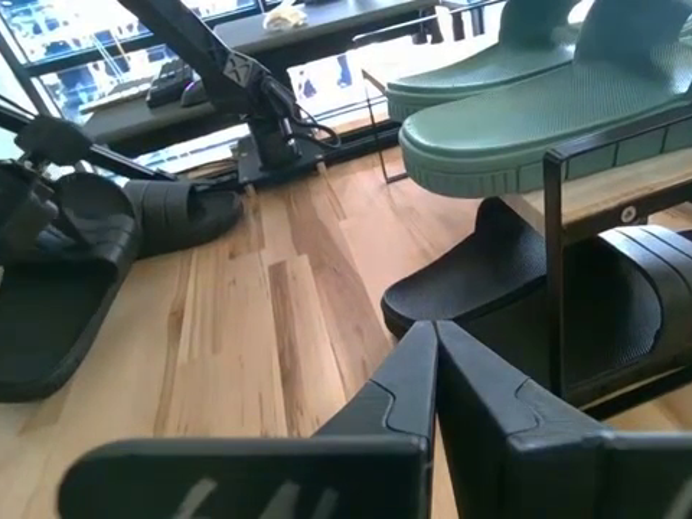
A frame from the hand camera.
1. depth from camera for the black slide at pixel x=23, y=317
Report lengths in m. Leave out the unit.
0.443
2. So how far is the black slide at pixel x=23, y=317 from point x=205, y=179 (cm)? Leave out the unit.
34.0
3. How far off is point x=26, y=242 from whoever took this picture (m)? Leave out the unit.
0.386
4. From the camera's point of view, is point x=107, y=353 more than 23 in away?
No
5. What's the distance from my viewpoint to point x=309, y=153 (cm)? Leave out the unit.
70.4
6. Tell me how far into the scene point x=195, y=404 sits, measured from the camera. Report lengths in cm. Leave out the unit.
36.9
